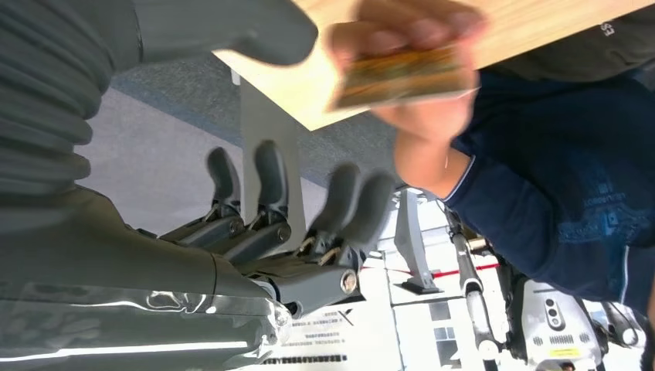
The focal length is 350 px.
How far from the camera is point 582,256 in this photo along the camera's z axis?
1.525 feet

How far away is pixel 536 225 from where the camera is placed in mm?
477

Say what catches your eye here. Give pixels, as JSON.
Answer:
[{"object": "card", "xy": [406, 75]}]

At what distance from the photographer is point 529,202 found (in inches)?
18.80
